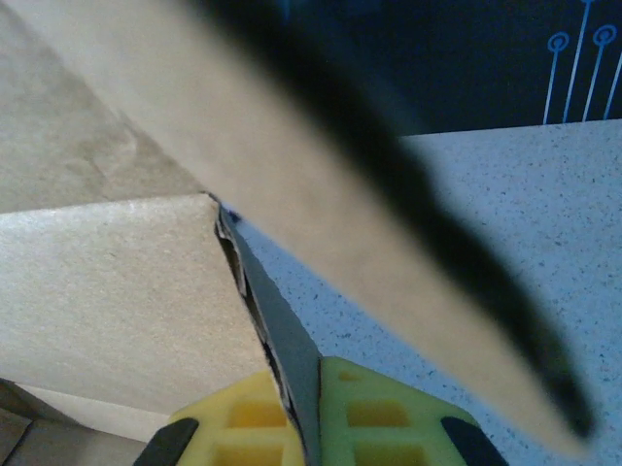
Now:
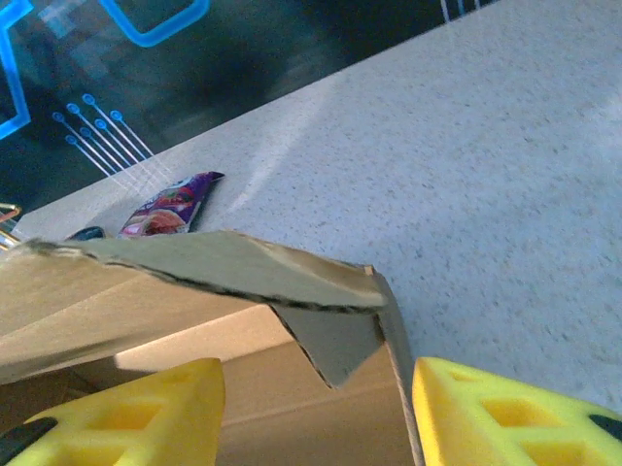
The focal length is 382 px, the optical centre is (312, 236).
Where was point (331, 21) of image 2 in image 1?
[417, 83]
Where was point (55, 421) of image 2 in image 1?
on the gripper
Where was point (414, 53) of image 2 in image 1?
[499, 148]
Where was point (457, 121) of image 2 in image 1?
[542, 261]
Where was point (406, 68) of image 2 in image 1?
[487, 163]
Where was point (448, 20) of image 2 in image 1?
[546, 122]
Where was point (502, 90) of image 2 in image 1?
[607, 241]
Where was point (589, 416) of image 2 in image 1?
on the gripper
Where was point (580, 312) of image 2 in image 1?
out of view
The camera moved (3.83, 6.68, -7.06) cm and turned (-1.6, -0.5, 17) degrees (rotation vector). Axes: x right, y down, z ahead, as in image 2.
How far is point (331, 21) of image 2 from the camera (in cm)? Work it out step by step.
Same point in image 1: (417, 83)
Lens distortion: small
Corrected for the turn = (417, 83) rotated by (1.6, 0.5, -17) degrees = (370, 45)
Parallax in x = 370 - 331 = 39 px
Pixels from centre = 370 - 312 = 58 px
Depth = (focal length * move right - pixels from centre * move ahead) / parallax = (382 * 3.83 - 58 * (-7.06)) / 39 = (1463.06 - (-409.48)) / 39 = 1872.54 / 39 = 48.0 cm
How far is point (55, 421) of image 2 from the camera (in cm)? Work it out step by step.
Same point in image 1: it moves with the camera, so can't triangulate
Depth: about 6.3 cm
